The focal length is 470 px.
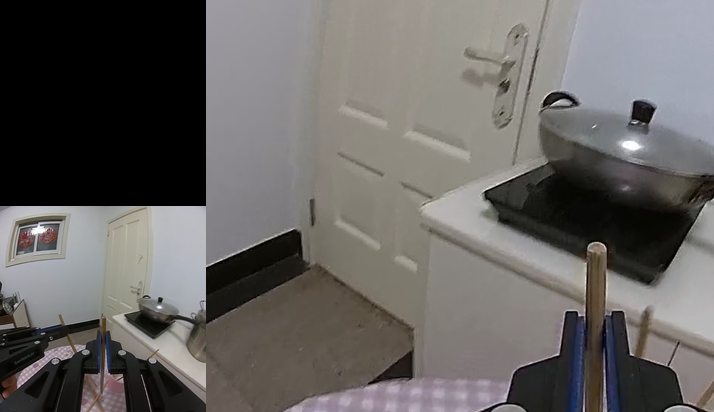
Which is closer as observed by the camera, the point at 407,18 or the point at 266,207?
the point at 407,18

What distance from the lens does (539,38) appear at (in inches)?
40.01

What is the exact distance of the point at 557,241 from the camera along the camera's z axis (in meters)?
0.633

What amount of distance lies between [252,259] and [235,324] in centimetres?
29.1

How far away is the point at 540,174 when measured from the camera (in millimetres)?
780

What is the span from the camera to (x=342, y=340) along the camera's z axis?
1491mm

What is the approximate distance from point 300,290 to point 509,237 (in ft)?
4.179

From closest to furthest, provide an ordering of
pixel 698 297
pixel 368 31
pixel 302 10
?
pixel 698 297
pixel 368 31
pixel 302 10

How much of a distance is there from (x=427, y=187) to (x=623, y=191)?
80.9 cm

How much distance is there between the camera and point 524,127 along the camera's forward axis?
1103 millimetres

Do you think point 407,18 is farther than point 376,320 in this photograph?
No

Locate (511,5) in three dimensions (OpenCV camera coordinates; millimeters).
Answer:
(100, -474, 1044)

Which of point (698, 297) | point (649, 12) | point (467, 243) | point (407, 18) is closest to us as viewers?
point (698, 297)

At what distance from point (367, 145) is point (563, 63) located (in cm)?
71.2

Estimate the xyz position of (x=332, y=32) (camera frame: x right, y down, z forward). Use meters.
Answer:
(-0.444, -0.553, 1.451)

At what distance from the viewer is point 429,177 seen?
134.2cm

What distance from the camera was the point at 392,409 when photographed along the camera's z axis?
44.0 cm

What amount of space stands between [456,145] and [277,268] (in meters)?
0.974

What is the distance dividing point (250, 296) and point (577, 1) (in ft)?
4.775

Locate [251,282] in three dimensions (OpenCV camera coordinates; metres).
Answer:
(-0.811, 0.280, 1.667)

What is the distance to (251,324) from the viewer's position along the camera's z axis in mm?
1489

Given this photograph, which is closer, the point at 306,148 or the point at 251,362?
the point at 251,362

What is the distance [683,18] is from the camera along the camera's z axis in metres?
0.816
